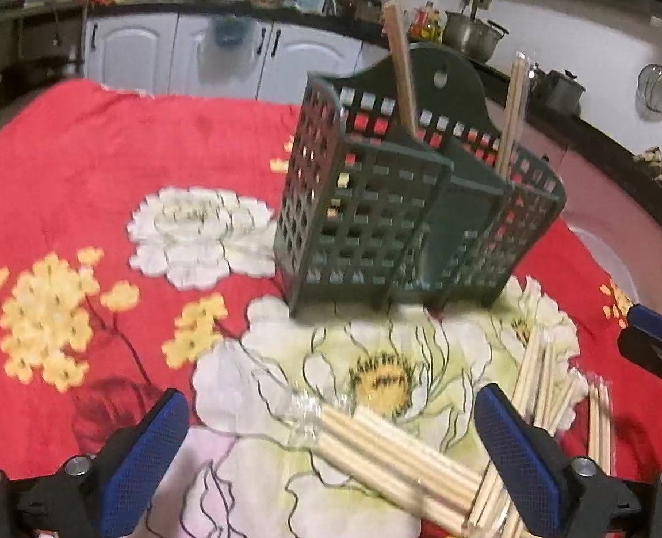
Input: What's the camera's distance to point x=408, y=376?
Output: 0.184 m
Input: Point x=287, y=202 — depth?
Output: 0.218 m
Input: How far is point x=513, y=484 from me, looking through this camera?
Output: 0.072 m
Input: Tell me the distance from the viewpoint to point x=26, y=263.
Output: 0.164 m
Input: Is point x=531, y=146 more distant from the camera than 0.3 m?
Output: Yep
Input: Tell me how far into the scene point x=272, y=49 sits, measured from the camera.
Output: 1.317 m
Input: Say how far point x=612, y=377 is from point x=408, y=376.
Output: 0.234 m
